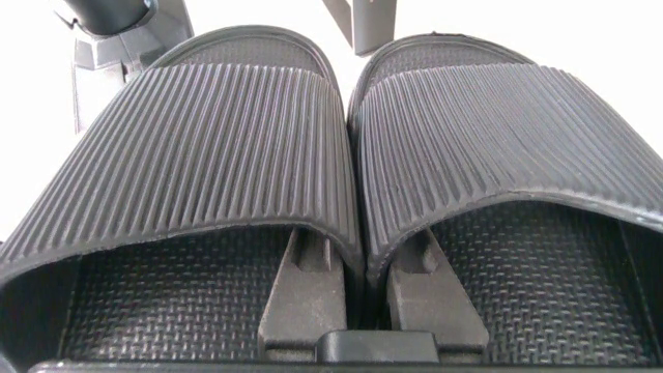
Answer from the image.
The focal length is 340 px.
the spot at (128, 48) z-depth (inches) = 15.6
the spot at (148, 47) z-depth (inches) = 15.9
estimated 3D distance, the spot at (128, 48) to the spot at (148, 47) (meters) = 0.021
